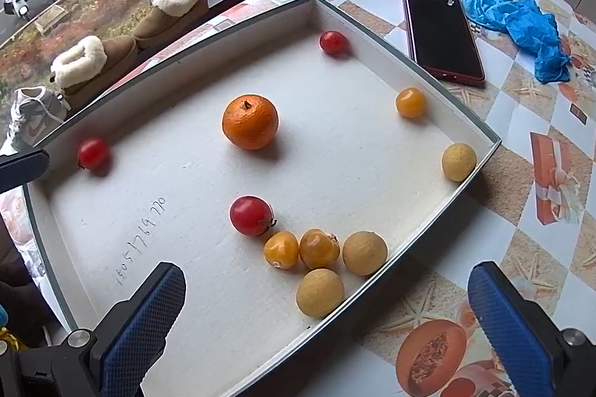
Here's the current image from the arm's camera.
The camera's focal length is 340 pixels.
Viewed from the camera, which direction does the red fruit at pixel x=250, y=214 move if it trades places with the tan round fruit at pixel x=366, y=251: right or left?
right
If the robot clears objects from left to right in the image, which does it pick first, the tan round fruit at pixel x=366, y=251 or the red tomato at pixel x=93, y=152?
the red tomato
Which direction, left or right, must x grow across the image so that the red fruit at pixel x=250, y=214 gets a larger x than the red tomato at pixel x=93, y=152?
right
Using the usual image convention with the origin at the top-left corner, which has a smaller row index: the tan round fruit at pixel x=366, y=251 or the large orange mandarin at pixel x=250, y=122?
the large orange mandarin
